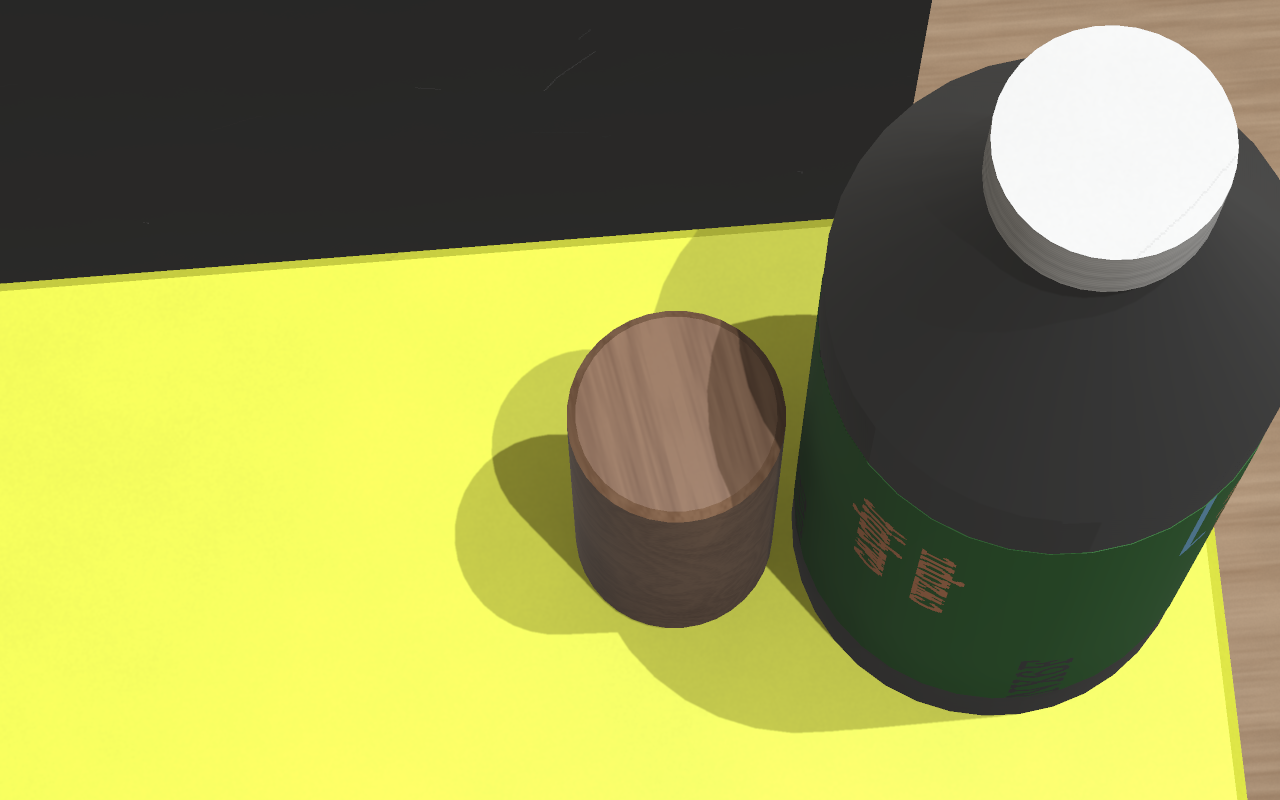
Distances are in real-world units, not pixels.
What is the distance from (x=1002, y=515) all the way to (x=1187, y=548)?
0.186 feet

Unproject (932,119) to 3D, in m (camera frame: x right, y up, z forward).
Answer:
(0.039, 0.037, 0.541)

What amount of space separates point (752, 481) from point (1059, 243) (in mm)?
122

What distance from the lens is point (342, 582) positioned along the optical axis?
0.673 m

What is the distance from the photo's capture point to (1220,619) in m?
0.672

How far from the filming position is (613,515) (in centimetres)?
60.7

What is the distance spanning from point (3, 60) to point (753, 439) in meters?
0.616

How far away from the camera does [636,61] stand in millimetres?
1217

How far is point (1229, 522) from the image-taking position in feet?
5.144

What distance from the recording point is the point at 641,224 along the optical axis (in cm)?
137.0

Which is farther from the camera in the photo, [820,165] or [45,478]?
[820,165]

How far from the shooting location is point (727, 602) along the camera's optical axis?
66.2 centimetres

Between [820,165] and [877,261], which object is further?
[820,165]

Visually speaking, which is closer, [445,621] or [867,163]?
[867,163]

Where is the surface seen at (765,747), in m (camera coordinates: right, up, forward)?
(0.021, -0.057, 0.665)

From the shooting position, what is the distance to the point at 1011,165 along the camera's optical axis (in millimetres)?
489

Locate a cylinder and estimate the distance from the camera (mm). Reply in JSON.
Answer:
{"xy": [675, 466], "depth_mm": 600}

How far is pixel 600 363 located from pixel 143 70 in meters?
0.610
